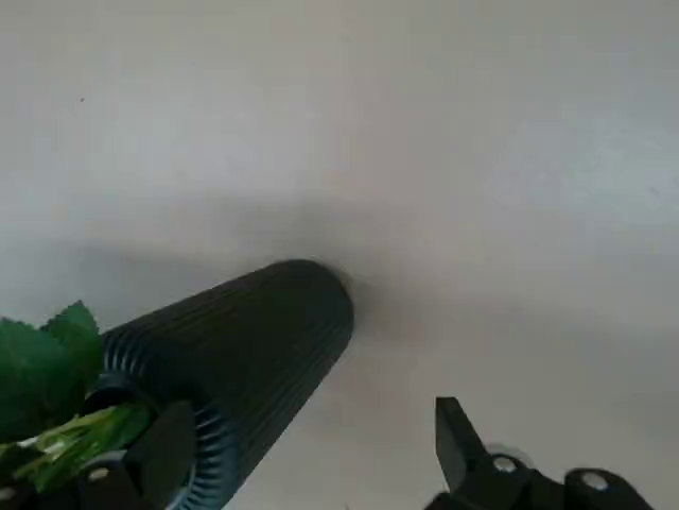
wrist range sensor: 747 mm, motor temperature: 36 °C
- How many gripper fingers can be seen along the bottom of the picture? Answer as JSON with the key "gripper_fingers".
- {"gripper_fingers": 2}
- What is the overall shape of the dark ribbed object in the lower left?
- It is shaped like a cylinder.
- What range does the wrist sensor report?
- The wrist range sensor reports 747 mm.
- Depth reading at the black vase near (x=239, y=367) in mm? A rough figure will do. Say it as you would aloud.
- one hundred ninety millimetres
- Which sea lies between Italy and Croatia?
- The Adriatic Sea lies between Italy and Croatia.
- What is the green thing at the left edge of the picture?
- Leaves of a plant
